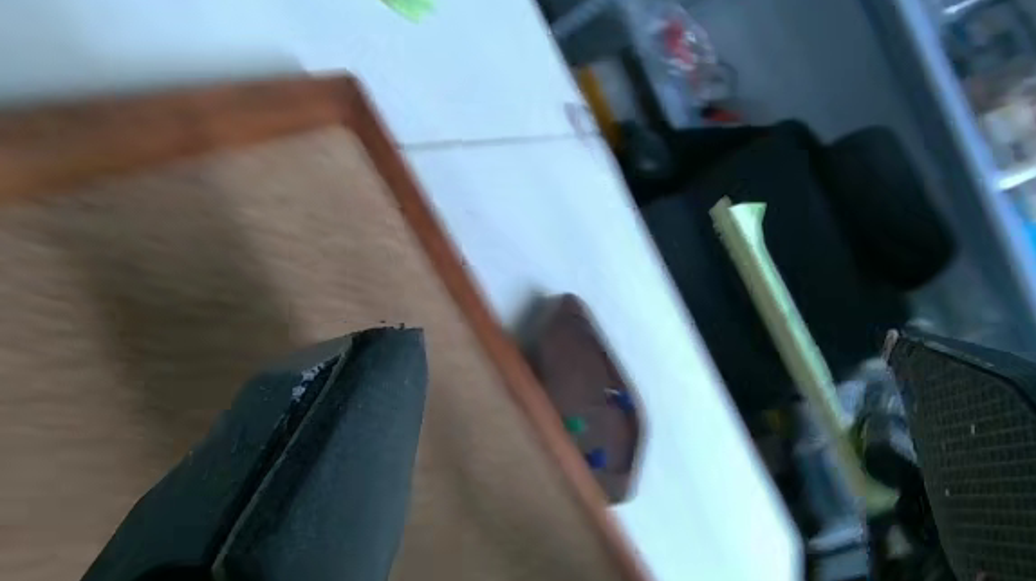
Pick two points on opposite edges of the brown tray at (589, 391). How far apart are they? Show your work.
Real size ~ 9.9 cm
Edge pixels: (536, 296), (636, 475)
Size in pixels = sqrt((636 - 536)**2 + (475 - 296)**2) = 205 px
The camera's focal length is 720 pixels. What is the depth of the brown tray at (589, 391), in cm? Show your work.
Distance = focal length * real size / size in pixels = 720 * 9.9 / 205 = 34.8 cm
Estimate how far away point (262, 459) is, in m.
0.062
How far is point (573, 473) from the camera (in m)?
0.285
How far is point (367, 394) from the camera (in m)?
0.077
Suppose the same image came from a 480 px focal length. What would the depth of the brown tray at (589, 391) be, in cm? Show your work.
Distance = focal length * real size / size in pixels = 480 * 9.9 / 205 = 23.2 cm
